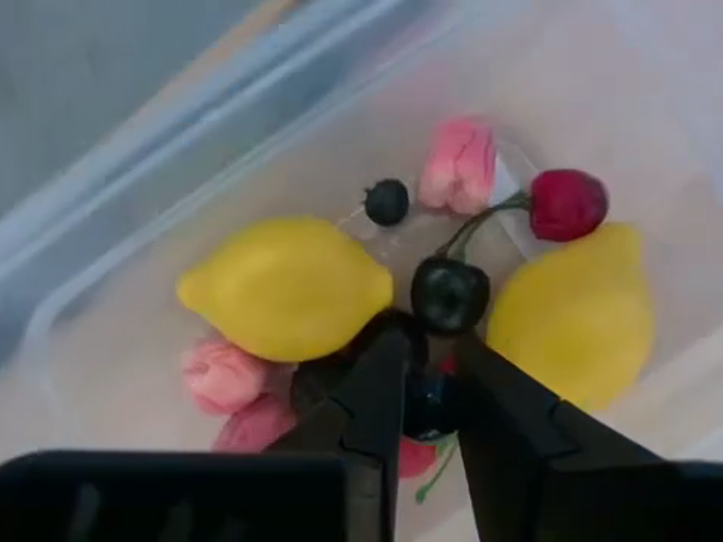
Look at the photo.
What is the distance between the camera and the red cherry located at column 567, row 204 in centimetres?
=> 14.6 cm
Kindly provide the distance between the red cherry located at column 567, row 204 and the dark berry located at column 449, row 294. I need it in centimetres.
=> 4.5 cm
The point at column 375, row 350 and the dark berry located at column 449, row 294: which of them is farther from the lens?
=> the dark berry located at column 449, row 294
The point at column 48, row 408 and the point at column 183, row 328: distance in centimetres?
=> 6.5 cm
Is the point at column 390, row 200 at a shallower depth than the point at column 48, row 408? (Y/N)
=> Y
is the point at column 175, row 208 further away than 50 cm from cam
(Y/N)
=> N
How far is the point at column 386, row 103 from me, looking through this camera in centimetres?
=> 17.9 cm
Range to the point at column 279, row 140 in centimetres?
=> 18.4 cm
